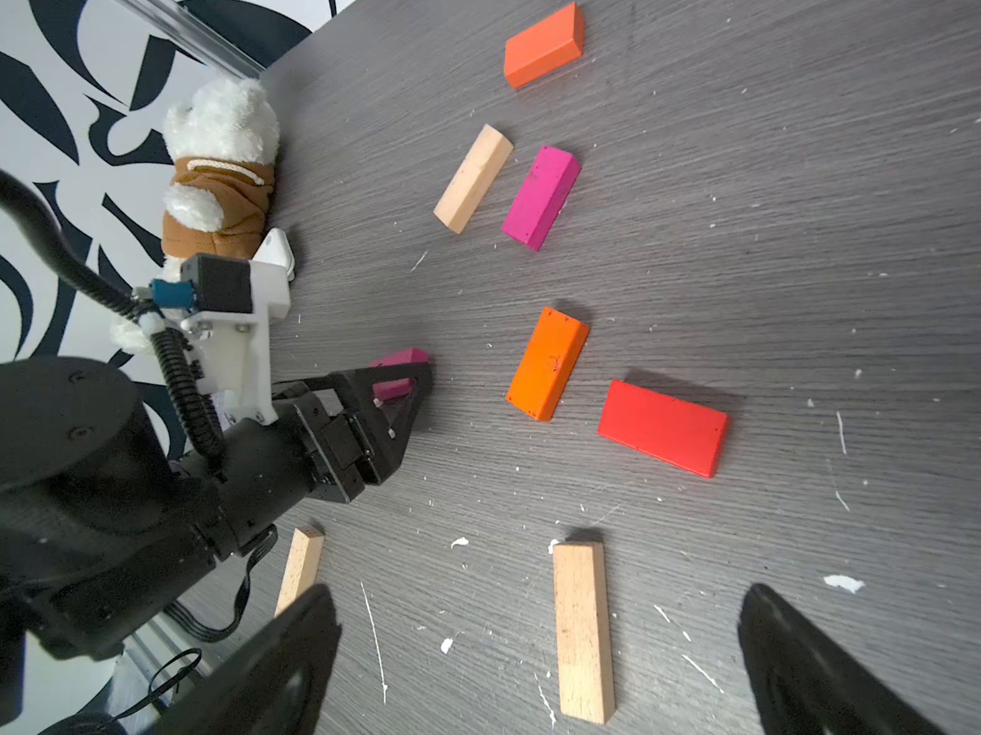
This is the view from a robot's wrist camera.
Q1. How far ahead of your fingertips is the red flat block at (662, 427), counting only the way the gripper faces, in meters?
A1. 0.110 m

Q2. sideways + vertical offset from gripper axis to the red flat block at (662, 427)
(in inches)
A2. right by 2.2 in, then down by 1.2 in

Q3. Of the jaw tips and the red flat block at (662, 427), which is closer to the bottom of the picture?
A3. the jaw tips

